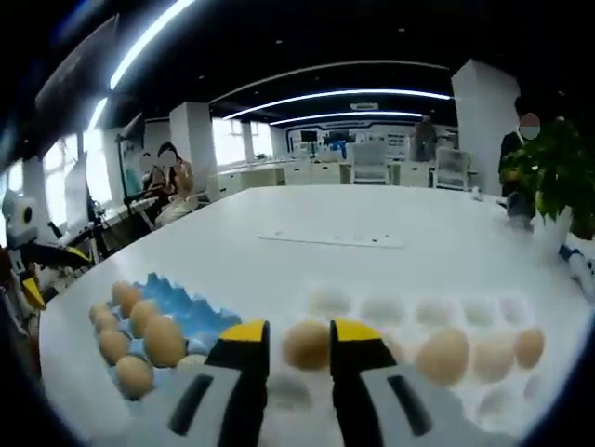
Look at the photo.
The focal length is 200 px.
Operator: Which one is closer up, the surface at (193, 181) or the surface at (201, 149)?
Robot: the surface at (193, 181)
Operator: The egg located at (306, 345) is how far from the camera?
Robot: 119 mm
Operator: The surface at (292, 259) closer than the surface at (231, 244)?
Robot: yes
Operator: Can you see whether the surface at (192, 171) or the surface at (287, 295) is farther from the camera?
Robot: the surface at (192, 171)
